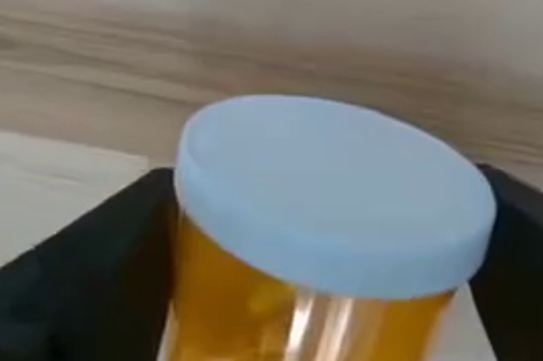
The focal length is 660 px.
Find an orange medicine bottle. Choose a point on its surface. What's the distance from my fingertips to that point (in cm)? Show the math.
Where the fingertips would meet: pixel (321, 196), depth ≈ 10.9 cm
Orange medicine bottle: pixel (338, 214), depth ≈ 8.2 cm
Forward = object depth − fingertip depth = 8.2 − 10.9 = -2.7 cm
Right of the fingertips ≈ -0.1 cm
Down from the fingertips ≈ -0.2 cm
Distance = √(forward² + right² + down²) = √((-2.7)² + (-0.1)² + (-0.2)²) = 2.7 cm
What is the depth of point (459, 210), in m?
0.087
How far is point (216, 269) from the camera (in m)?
0.083
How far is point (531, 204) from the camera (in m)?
0.090
